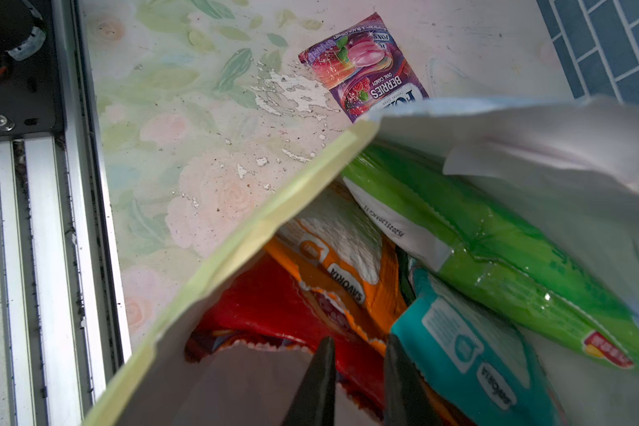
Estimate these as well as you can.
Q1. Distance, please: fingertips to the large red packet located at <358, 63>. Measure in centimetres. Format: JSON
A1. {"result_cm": 36.3}

